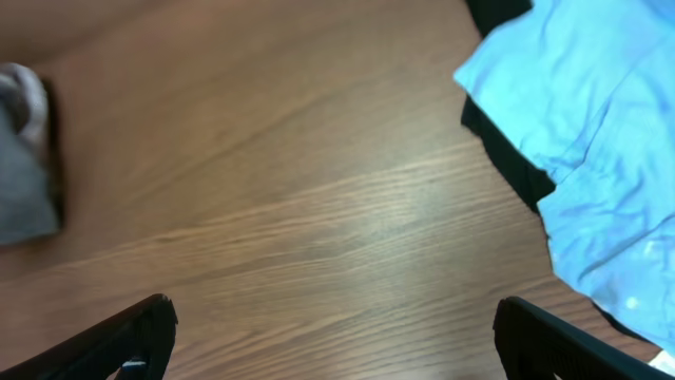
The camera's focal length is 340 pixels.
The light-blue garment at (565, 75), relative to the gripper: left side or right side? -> right
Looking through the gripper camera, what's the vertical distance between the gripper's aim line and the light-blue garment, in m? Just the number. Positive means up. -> +0.032
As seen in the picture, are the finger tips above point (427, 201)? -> No.
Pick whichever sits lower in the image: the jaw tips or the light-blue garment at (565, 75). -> The jaw tips.
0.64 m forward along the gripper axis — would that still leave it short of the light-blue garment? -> No.
